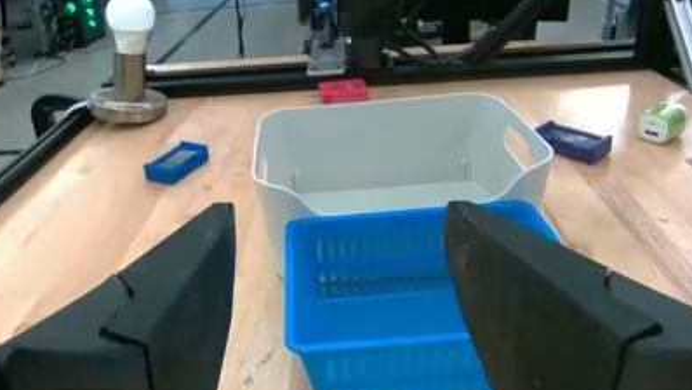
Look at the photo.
1. Should the arm shift up or down, in the image from its camera, to be aimed at the blue ribbed basket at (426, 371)?
Down
2. After going 51 millimeters forward, am I still short of the blue ribbed basket? Reply YES or NO.
YES
3. sideways offset the blue ribbed basket vs gripper
Answer in millimeters. Roughly is fine.
54 millimeters to the right
